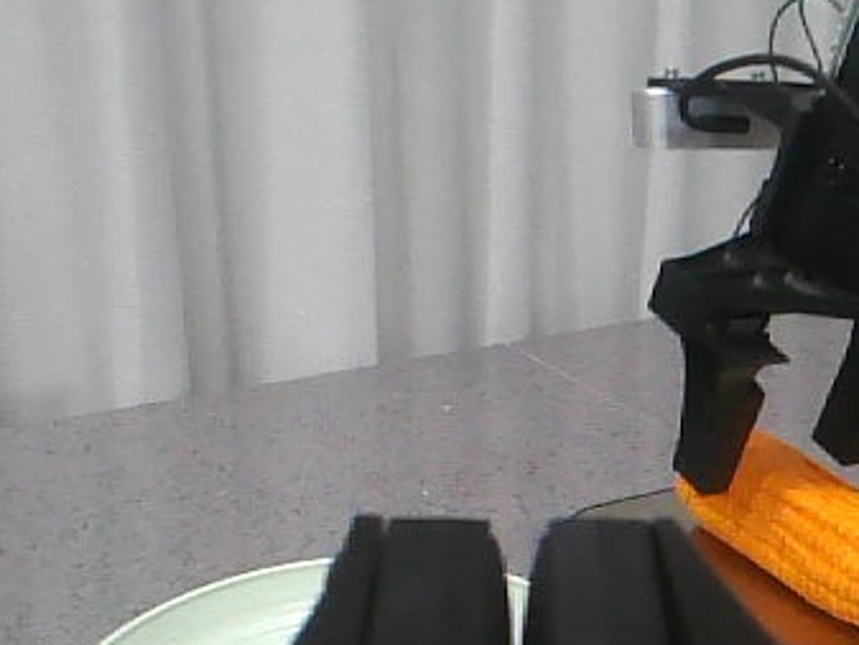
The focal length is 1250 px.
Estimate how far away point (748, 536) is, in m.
0.472
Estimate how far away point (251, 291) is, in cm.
79.9
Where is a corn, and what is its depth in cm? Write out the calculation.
Pixel: (786, 513)
Endpoints: (791, 585), (856, 491)
Size in pixels = √((856 - 791)² + (585 - 491)²) = 114 px
Real size ≈ 4.2 cm
Distance = focal length · real size / size in pixels = 1250 · 4.2 / 114 = 46.1 cm
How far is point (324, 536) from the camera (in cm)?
58.7
